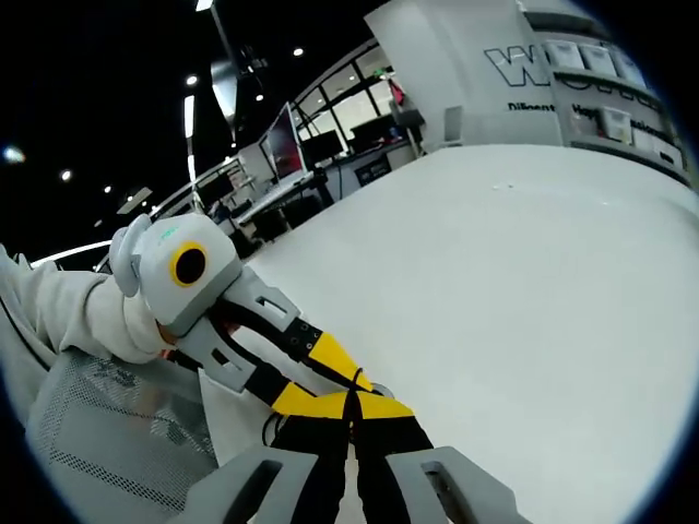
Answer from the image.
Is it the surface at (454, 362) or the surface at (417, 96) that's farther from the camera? I'd go with the surface at (417, 96).
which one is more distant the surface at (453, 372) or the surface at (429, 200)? The surface at (429, 200) is the farther one.
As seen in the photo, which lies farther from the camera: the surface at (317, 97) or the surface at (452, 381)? The surface at (317, 97) is deeper.
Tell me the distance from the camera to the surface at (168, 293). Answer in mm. It's roughly 107 mm from the lens.
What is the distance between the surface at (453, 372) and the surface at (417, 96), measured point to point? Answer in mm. Approximately 2437 mm.
